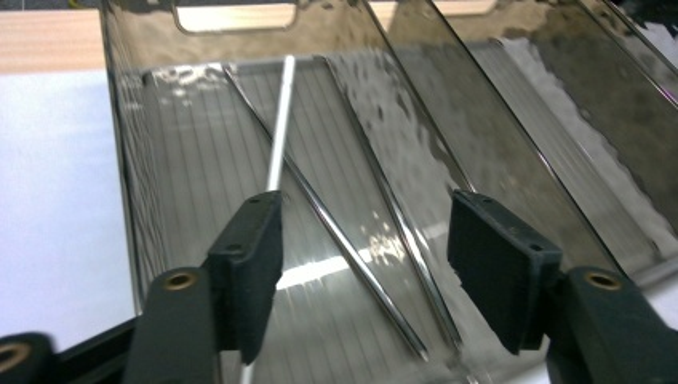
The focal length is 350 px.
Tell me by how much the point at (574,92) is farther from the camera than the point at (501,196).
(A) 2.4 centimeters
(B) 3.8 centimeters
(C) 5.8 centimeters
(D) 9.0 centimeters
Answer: (D) 9.0 centimeters
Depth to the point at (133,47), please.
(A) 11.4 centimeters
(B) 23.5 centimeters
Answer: (B) 23.5 centimeters
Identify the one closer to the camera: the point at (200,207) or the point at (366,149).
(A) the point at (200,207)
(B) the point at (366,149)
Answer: (A) the point at (200,207)
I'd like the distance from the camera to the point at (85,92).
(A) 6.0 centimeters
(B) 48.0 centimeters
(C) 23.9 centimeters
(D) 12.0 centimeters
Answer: (C) 23.9 centimeters
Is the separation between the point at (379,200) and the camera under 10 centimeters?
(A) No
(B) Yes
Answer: (A) No
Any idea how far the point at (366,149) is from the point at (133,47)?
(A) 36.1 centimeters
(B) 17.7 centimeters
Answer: (B) 17.7 centimeters
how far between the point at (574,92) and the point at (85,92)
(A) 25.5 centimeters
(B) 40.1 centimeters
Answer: (B) 40.1 centimeters
